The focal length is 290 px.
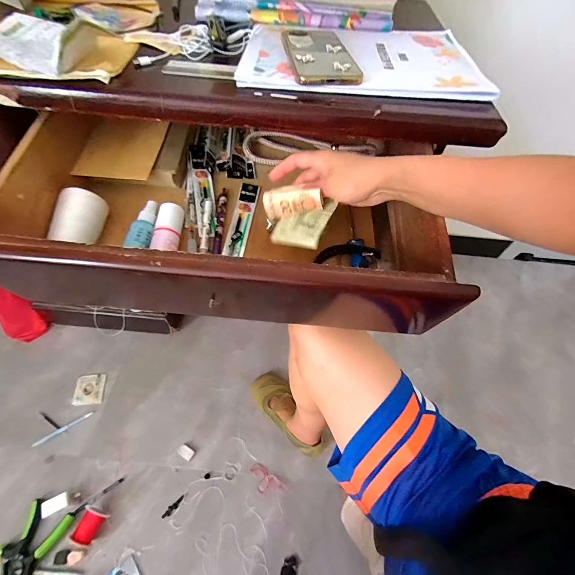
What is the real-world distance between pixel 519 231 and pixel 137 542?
883 millimetres

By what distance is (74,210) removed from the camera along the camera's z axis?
378 millimetres

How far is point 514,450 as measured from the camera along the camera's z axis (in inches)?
30.75

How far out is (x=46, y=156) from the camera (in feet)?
1.258

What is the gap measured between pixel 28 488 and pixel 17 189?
71.3 centimetres

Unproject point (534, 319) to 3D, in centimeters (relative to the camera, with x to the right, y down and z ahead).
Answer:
(78.0, 10.0, 92.9)

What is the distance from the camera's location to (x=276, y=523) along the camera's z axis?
26.18 inches

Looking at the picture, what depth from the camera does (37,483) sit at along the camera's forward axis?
2.228 feet

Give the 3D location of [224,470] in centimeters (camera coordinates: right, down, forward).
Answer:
(-15.2, 44.2, 71.2)

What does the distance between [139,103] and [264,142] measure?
226 mm

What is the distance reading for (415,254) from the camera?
370mm

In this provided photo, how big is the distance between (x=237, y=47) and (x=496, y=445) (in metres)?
1.068

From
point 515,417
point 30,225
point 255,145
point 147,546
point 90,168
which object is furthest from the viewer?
point 515,417

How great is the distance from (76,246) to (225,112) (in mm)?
209

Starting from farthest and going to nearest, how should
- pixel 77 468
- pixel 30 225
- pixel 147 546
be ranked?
1. pixel 77 468
2. pixel 147 546
3. pixel 30 225

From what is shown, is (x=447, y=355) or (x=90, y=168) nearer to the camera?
(x=90, y=168)

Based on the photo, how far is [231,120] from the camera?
33.0cm

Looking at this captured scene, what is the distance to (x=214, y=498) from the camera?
684mm

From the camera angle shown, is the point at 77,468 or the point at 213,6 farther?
the point at 77,468

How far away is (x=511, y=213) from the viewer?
0.279 metres

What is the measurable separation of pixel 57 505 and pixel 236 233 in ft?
2.342

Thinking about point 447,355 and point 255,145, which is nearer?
point 255,145

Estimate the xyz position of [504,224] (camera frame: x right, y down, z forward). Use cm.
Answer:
(21.2, -6.2, 28.7)
